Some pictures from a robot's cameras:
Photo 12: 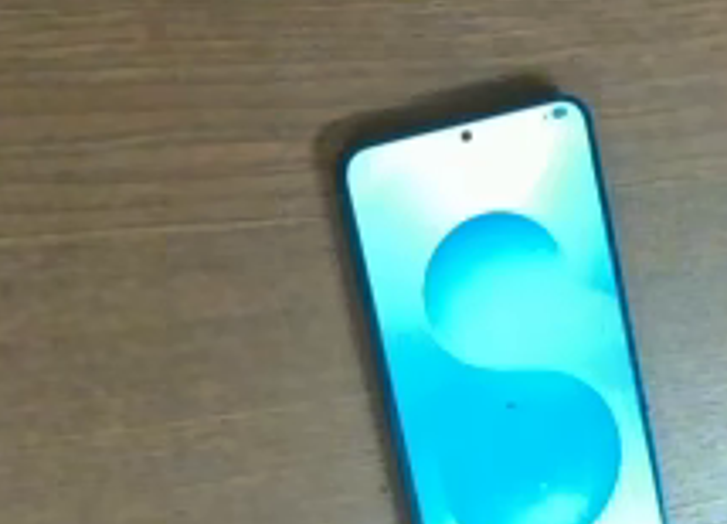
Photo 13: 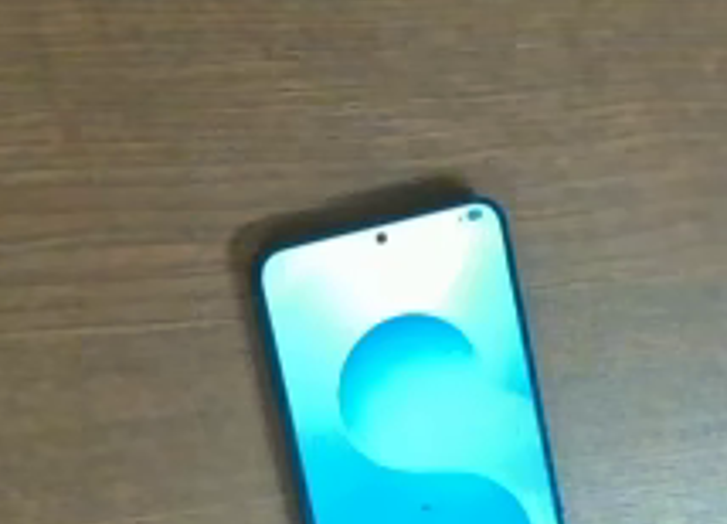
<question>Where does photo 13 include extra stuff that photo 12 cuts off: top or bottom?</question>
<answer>Top</answer>
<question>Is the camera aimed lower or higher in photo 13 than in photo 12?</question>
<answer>Higher</answer>
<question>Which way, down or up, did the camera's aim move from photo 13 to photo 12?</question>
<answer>Down</answer>
